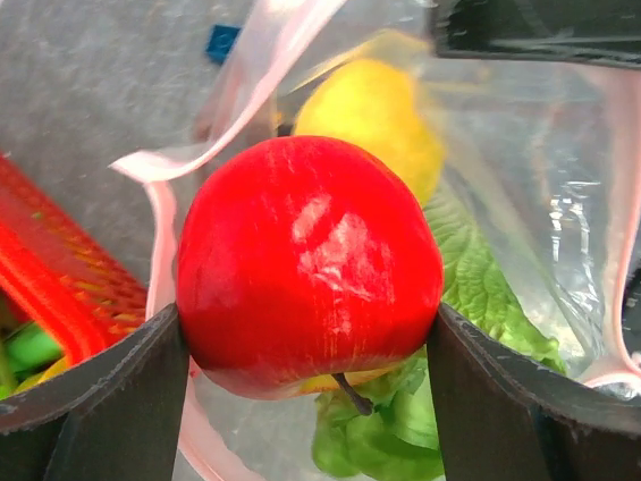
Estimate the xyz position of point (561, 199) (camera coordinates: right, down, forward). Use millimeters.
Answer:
(202, -35, 413)

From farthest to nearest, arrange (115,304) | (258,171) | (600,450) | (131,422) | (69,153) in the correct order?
1. (69,153)
2. (115,304)
3. (258,171)
4. (131,422)
5. (600,450)

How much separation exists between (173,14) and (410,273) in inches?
19.49

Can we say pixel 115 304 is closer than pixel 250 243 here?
No

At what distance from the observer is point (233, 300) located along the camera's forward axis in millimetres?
115

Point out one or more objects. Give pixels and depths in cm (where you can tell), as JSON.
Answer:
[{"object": "red apple", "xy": [310, 262], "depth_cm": 11.2}, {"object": "pink zipper strip", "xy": [639, 149], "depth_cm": 40.7}, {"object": "clear zip-top bag", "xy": [553, 205]}, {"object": "yellow fruit", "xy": [371, 103]}]

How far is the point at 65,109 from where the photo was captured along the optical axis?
20.19 inches

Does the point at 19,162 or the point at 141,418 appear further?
the point at 19,162

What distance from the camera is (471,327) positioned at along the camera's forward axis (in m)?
0.12

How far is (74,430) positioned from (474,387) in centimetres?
7.6

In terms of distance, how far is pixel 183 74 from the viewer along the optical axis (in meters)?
0.50

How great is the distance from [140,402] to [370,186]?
72 mm

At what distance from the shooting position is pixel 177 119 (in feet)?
1.60

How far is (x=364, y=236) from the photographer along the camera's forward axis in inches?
4.57

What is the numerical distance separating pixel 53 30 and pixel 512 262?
53.1 centimetres

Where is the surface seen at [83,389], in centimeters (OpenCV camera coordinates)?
(-4.1, 2.6, 8.3)

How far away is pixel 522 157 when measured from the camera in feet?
1.39

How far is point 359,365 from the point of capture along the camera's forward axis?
0.396 feet
